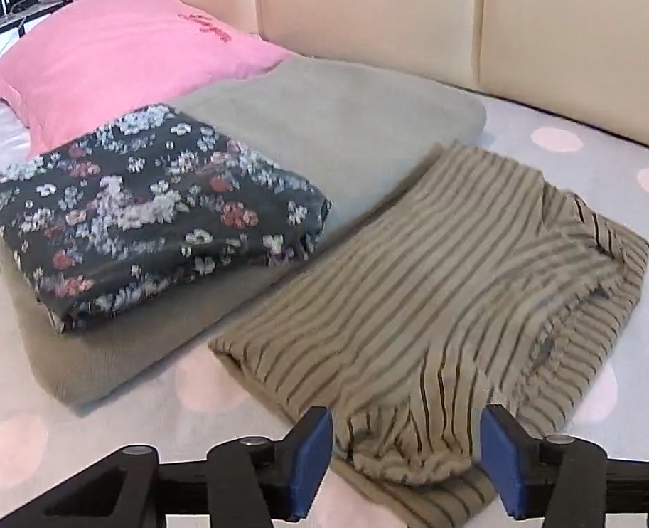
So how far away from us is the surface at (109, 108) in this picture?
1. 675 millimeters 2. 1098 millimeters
1
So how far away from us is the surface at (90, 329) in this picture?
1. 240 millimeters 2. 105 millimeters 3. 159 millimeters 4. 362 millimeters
4
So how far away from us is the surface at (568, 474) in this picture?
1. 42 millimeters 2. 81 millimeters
2
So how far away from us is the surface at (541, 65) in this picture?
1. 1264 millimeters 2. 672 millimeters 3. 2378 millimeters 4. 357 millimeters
2
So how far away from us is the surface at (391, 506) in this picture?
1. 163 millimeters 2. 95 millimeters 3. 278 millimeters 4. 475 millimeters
3
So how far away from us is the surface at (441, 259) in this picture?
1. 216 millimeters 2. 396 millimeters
2
